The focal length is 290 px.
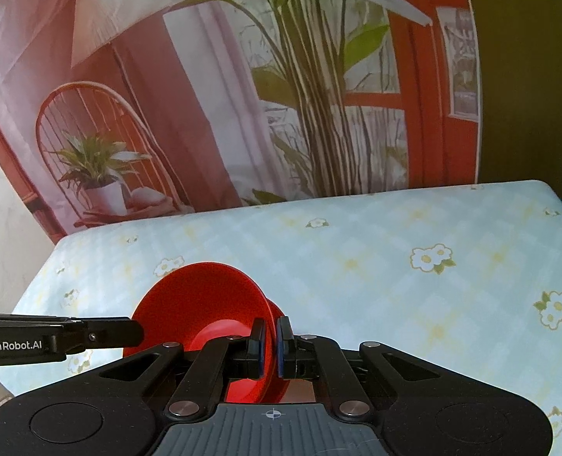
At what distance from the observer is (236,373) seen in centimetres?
9.0

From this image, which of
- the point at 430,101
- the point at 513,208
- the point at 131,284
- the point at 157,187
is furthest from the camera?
the point at 157,187

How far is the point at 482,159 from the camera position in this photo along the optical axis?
1.082 feet

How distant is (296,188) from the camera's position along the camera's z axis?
18.40 inches

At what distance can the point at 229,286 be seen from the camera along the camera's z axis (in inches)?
7.22

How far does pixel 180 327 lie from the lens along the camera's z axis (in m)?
0.194

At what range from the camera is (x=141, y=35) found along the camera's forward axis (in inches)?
12.95

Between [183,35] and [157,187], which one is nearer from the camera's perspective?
[183,35]

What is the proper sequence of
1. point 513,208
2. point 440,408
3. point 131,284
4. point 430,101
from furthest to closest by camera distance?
1. point 131,284
2. point 430,101
3. point 513,208
4. point 440,408

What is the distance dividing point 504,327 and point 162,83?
0.518 m

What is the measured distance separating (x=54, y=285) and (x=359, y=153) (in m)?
0.579

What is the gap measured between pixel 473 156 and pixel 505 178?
0.236 ft

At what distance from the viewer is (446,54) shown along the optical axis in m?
0.262

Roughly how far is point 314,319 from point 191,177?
37.1cm

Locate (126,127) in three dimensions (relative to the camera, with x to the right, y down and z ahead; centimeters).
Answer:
(-27.8, -19.0, 45.4)

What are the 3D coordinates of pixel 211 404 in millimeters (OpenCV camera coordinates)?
(-15, 39, 55)

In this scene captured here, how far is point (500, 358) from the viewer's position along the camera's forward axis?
6.21 inches

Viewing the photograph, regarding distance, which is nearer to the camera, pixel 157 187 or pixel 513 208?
pixel 513 208

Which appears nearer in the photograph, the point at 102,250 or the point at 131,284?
the point at 131,284

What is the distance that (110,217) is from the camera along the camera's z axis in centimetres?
63.1

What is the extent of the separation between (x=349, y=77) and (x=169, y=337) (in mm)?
344

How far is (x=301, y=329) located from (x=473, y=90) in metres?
0.353

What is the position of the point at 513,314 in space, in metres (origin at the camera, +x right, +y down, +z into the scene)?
(0.199, 0.067, 0.179)
